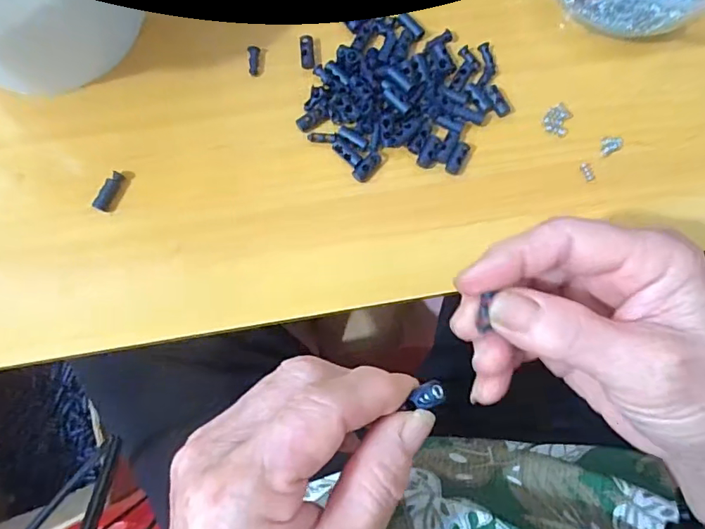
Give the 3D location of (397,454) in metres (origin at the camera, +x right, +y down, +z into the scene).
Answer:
(0.015, 0.063, 0.170)

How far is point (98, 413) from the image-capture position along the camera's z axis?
377mm

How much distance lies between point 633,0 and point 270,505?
33.3 cm

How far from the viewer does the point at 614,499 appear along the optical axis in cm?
29.1

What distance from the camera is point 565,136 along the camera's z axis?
0.297m

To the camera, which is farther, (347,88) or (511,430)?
(511,430)

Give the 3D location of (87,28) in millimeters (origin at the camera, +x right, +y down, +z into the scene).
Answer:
(-134, -119, 257)

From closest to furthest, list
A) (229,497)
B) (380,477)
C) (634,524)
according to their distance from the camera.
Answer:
(229,497) < (380,477) < (634,524)

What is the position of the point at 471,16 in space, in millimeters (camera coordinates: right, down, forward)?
(74, -154, 315)

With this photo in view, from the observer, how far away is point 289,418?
0.506 feet

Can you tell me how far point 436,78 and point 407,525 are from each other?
9.88 inches

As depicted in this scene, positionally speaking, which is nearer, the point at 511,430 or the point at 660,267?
the point at 660,267

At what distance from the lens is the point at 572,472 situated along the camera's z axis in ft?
0.973

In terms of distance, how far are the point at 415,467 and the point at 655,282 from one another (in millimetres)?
168

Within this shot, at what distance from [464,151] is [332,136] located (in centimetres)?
7.6

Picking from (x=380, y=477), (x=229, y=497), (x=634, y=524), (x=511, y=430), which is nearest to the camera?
(x=229, y=497)

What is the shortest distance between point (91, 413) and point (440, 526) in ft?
0.866

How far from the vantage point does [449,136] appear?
0.959 ft

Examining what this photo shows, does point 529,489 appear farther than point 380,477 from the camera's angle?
Yes

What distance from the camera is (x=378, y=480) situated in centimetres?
16.5

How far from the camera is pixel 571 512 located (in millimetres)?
287

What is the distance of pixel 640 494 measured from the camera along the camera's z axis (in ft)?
0.964
